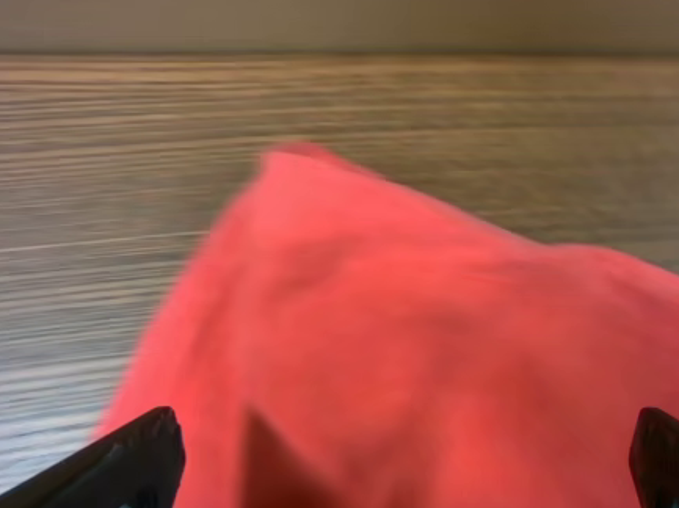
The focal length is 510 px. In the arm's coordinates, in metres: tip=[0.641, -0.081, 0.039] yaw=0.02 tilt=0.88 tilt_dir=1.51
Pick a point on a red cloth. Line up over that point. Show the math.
Red cloth: at (405, 361)
Going straight down, the gripper lands at: (390, 446)
Error right in the picture ~ 0.003 m
Error up in the picture ~ 0.022 m
Picture right, in the arm's axes = (cos(yaw), sin(yaw)) = (cos(0.02), sin(0.02)) = (1.000, 0.020)
Picture up, in the arm's axes = (-sin(yaw), cos(yaw)) = (-0.020, 1.000)
Move = error right * picture right + error up * picture up = 0.003 * (1.000, 0.020) + 0.022 * (-0.020, 1.000) = (0.003, 0.022) m
Goal = tip + move = (0.641, -0.081) + (0.003, 0.022) = (0.644, -0.059) m
Length of the move = sqrt(0.003**2 + 0.022**2) = 0.022 m
Lined up to begin with (within 0.02 m)? 0.022 >= 0.02, so no
